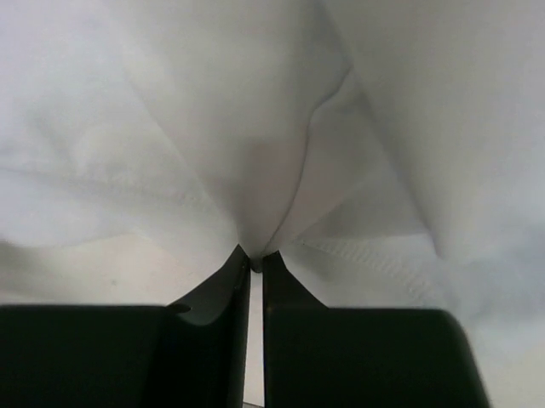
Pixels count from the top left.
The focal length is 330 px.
<question>Need depth of the spot at pixel [14, 50] from the camera. In mm, please. A rough figure will do. Use a full sentence.</question>
<answer>The distance from the camera to the spot at pixel [14, 50] is 126 millimetres.</answer>
<question>Find the thin clothing. Give the pixel, then the depth in mm.</question>
<answer>[255, 153], 136 millimetres</answer>
<question>Estimate the camera's range to the spot at pixel [156, 238]. In mm, please. A rough figure will do. Use a full sentence.</question>
<answer>The depth at the spot at pixel [156, 238] is 187 millimetres.</answer>
